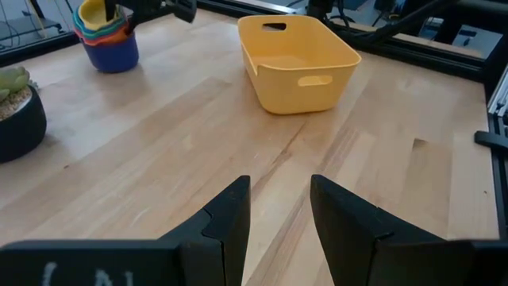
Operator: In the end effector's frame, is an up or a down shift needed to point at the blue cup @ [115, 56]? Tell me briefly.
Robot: Go up.
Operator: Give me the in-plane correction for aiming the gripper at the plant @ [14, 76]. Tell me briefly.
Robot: Translate 27.4 centimetres left and 3.1 centimetres up.
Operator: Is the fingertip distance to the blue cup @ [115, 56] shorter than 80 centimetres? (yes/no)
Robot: yes
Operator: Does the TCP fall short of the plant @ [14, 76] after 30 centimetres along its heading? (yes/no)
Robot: no
